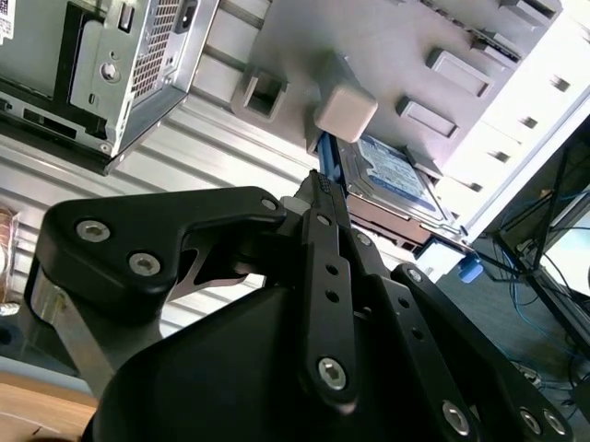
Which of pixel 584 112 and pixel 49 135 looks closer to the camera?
pixel 49 135

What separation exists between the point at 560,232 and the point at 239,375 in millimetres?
1492

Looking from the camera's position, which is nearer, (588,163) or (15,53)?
(15,53)

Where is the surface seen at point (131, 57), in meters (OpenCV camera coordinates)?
(-0.076, -0.076, 0.170)

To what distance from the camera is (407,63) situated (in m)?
0.320

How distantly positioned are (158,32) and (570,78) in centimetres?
35.5

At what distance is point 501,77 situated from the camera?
32.4 cm

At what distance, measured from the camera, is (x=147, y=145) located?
37.2 cm

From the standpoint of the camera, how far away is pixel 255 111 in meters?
0.308

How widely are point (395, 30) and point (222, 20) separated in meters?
0.147

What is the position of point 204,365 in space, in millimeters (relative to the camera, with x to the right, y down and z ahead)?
(-15, 25, 62)

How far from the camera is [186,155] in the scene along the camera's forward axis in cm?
37.7

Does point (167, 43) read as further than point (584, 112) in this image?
No

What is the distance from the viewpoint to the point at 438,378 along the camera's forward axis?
0.072 m

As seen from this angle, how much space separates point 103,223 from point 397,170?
260 millimetres

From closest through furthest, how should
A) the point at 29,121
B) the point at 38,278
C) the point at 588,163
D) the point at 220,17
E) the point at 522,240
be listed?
1. the point at 38,278
2. the point at 29,121
3. the point at 220,17
4. the point at 588,163
5. the point at 522,240

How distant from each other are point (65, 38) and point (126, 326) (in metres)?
0.160

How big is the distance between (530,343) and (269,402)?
204.1 cm

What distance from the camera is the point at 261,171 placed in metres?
0.386

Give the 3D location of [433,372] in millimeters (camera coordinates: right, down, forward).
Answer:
(28, 31, 73)

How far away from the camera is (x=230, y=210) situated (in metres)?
0.102

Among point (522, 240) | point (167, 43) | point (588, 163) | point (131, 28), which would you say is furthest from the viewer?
point (522, 240)

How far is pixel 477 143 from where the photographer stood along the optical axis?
0.366 metres
